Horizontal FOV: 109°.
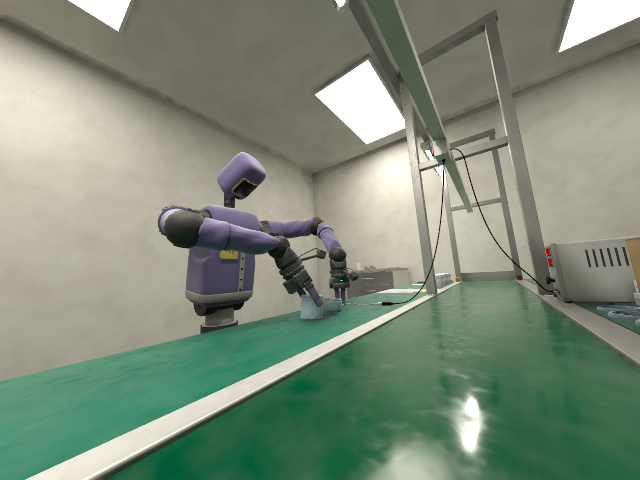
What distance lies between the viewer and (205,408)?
202 mm

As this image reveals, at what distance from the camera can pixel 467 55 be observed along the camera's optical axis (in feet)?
6.55

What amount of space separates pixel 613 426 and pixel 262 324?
568 millimetres

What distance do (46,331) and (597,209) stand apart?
4.41 m

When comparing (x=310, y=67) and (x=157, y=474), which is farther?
(x=310, y=67)

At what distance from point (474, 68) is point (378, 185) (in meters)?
1.57

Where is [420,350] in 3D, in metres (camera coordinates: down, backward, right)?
(0.160, -0.328, 0.145)

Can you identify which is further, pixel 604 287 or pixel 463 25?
pixel 463 25

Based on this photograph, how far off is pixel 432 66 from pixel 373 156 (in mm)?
1400

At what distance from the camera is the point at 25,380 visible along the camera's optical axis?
1.016 ft

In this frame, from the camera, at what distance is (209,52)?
1.84 metres

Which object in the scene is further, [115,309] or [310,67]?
[310,67]

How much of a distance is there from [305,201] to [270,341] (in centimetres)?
355.6

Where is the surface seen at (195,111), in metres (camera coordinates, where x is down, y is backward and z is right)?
(-1.394, -2.462, -1.351)

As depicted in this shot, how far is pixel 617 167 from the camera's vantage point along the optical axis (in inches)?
78.26

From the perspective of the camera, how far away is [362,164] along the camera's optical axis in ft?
11.58

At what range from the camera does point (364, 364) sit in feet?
0.95

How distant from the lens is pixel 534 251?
78.4 centimetres

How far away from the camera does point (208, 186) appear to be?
8.288 feet

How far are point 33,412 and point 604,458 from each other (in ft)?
1.52

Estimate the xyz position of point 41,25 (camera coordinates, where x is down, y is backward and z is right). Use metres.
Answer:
(-1.495, -1.582, -1.941)

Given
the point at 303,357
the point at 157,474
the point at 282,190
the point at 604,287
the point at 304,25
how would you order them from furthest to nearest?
the point at 282,190, the point at 304,25, the point at 604,287, the point at 303,357, the point at 157,474

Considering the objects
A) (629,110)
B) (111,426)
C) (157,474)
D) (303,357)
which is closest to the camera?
(157,474)
